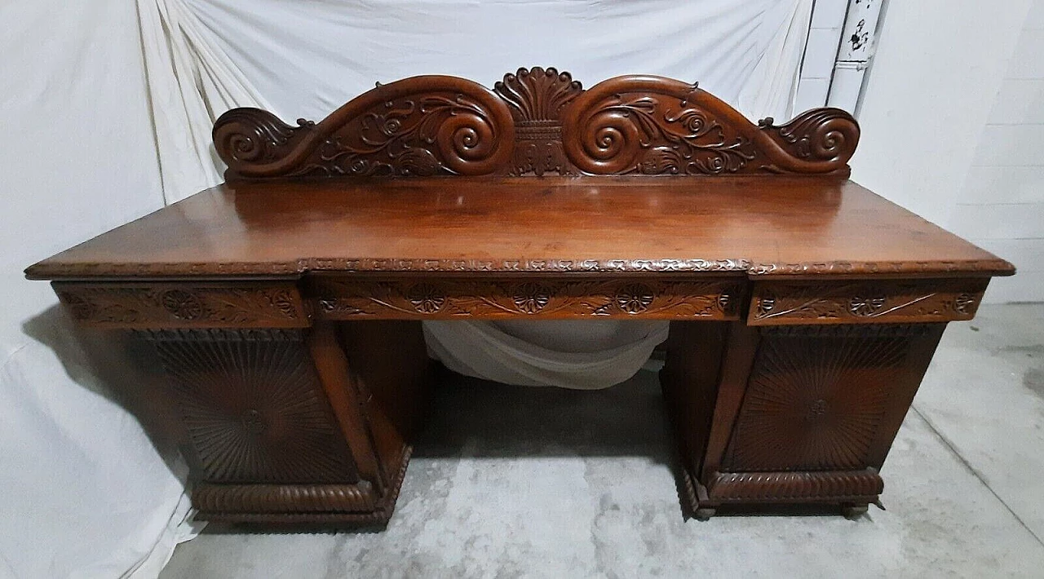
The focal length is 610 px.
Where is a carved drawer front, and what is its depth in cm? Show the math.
Pixel: (526, 298)
Edge pixels: (313, 294), (739, 298)
Span in the image = sqrt((739 - 313)^2 + (298 - 294)^2) = 426 px
Physical span ≈ 86.5 cm
Depth = focal length * physical span / span in the image = 610 * 86.5 / 426 = 123.9 cm
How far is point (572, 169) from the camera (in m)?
1.646
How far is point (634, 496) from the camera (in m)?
1.696
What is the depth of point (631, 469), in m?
1.785
